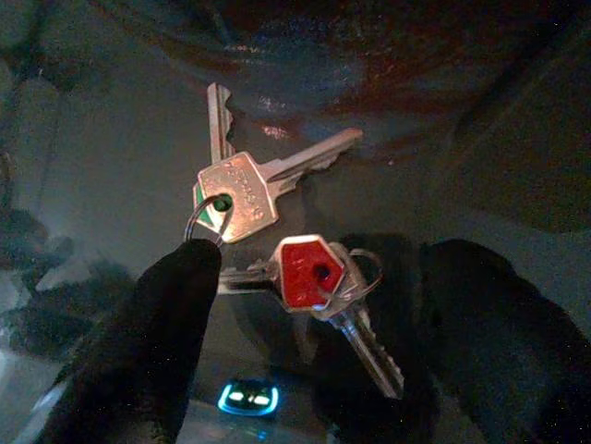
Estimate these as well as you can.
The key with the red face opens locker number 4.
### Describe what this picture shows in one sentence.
Two small bunches of metal keys lie on a dark, shiny surface between two black gripper fingers, with a bluish-white light reflected near the bottom.

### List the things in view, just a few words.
Keys, key rings, black gripper fingers

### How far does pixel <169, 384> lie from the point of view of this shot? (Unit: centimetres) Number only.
6.8

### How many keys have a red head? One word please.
One

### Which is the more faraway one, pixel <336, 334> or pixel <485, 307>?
pixel <336, 334>

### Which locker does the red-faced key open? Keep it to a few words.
Locker number 4

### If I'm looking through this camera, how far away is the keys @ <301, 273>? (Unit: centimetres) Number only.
10.4

